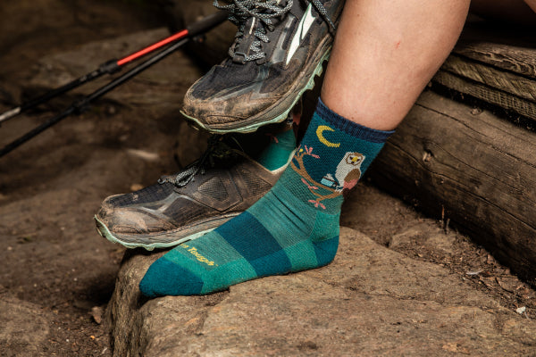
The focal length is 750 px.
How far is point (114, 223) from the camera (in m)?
0.787
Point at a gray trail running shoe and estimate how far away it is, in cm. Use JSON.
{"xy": [186, 201], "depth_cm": 81.8}
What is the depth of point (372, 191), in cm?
102.0
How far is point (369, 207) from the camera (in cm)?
98.7
